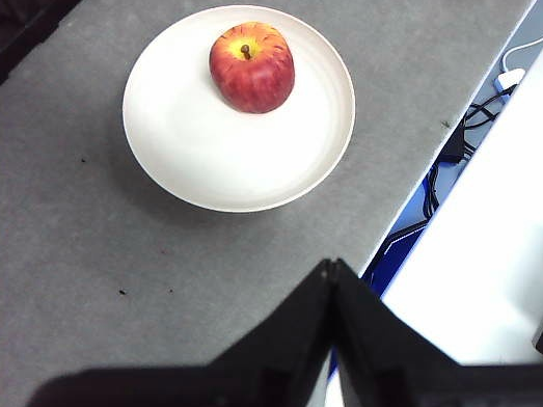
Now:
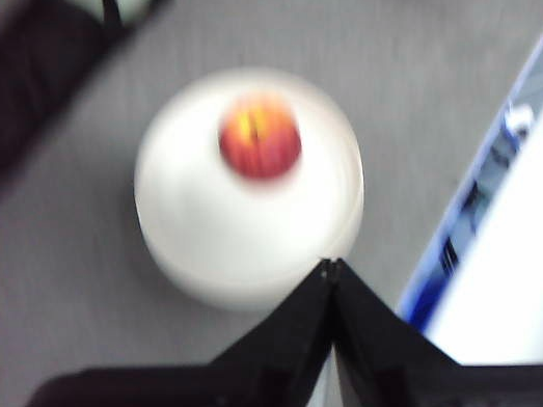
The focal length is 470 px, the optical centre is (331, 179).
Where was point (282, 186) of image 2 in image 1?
[273, 118]
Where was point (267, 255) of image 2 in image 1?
[255, 185]
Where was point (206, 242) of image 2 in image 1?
[193, 169]
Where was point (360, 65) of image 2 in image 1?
[357, 2]
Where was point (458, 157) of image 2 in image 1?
[451, 99]
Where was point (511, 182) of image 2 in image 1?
[502, 125]
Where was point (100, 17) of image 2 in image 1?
out of view
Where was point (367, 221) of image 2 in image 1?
[356, 157]
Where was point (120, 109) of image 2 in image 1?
[109, 33]
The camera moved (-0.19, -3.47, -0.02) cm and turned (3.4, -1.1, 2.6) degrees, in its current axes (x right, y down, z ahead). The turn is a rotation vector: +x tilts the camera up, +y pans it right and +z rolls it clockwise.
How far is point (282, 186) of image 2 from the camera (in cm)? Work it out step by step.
Match in image 1: (273, 118)
Lens distortion: small
Without the rotation = (273, 118) rotated by (-3.4, 1.1, -2.6) degrees = (280, 149)
Parallax in y = 149 - 186 = -37 px
Pixels from centre = 149 - 179 = -30 px
Depth = (focal length * move down - pixels from centre * move ahead) / parallax = (470 * (-3.47) - (-30) * (-0.02)) / (-37) = (-1630.9 - 0.6) / (-37) = -1631.5 / (-37) = 44.1 cm
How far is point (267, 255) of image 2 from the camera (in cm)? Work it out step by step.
Match in image 1: (255, 185)
Lens distortion: small
Without the rotation = (255, 185) rotated by (-3.4, 1.1, -2.6) degrees = (265, 216)
Parallax in y = 216 - 255 = -39 px
Pixels from centre = 216 - 179 = 37 px
Depth = (focal length * move down - pixels from centre * move ahead) / parallax = (470 * (-3.47) - 37 * (-0.02)) / (-39) = (-1630.9 - (-0.74)) / (-39) = -1630.16 / (-39) = 41.8 cm
